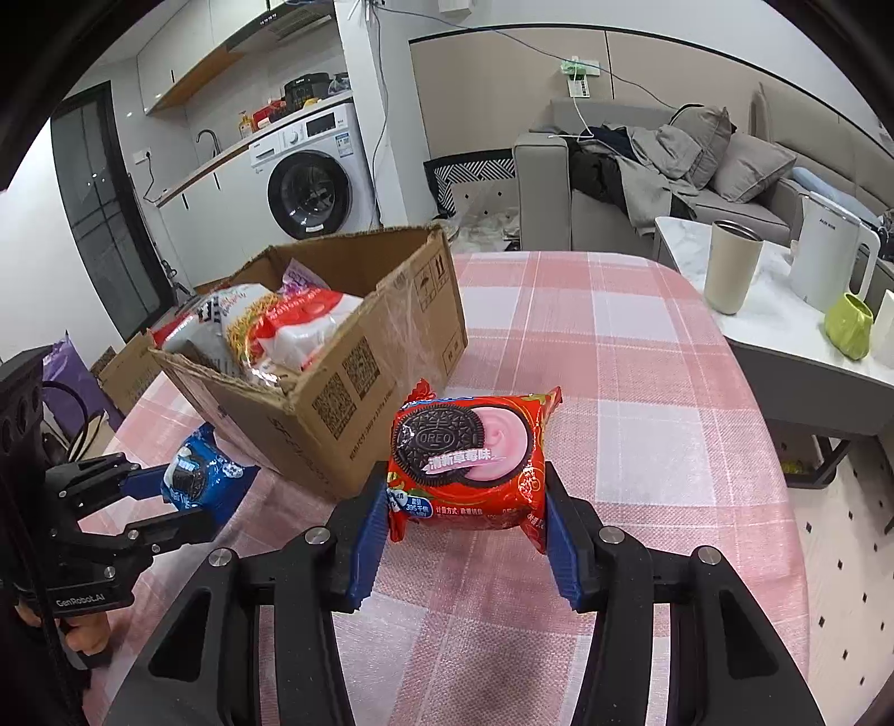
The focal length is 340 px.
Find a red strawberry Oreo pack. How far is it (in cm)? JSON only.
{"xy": [470, 458], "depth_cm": 10.5}
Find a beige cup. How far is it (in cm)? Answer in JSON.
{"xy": [732, 268], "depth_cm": 34.9}
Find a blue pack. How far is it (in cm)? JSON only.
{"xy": [203, 475], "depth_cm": 14.4}
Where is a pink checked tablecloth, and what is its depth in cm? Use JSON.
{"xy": [643, 391], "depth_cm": 21.7}
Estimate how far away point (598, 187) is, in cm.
95.2
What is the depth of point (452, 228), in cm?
169.6
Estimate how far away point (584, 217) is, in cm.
106.1
